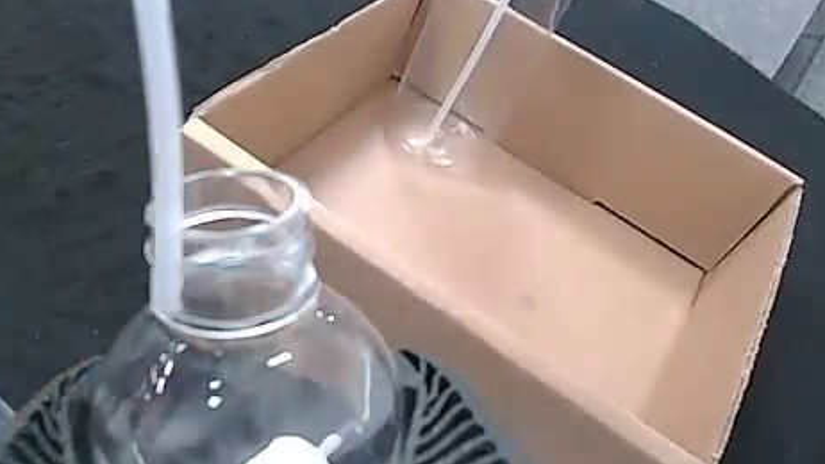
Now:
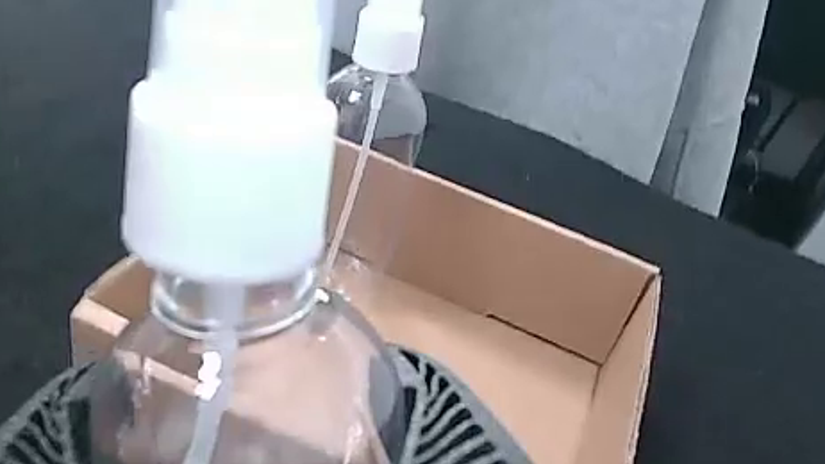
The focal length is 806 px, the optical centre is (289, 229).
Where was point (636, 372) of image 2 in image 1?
[761, 283]
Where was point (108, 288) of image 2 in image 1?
[221, 110]
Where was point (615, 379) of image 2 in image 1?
[727, 290]
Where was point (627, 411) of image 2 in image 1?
[746, 329]
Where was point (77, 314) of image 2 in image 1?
[190, 134]
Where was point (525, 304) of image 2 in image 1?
[638, 195]
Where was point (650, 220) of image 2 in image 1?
[778, 127]
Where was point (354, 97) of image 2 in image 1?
out of view
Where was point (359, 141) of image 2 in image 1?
out of view
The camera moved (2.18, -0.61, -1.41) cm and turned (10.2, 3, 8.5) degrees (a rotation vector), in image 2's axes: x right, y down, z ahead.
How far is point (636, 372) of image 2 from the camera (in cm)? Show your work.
Match in image 1: (761, 283)
Lens distortion: small
Corrected for the turn = (761, 283) rotated by (-10.2, -3, -8.5) degrees = (728, 358)
Shift in x = 728 - 636 = 92 px
Pixels from centre = 728 - 289 = 439 px
Depth = (focal length * move right - pixels from centre * move ahead) / shift = (806 * 2.18 - 439 * (-1.41)) / 92 = (1757.08 - (-618.99)) / 92 = 2376.07 / 92 = 25.8 cm
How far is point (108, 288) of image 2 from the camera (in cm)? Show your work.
Match in image 1: (221, 110)
Lens distortion: small
Corrected for the turn = (221, 110) rotated by (-10.2, -3, -8.5) degrees = (173, 268)
Shift in x = 173 - 108 = 65 px
Pixels from centre = 173 - 289 = -116 px
Depth = (focal length * move right - pixels from centre * move ahead) / shift = (806 * 2.18 - (-116) * (-1.41)) / 65 = (1757.08 - 163.56) / 65 = 1593.52 / 65 = 24.5 cm
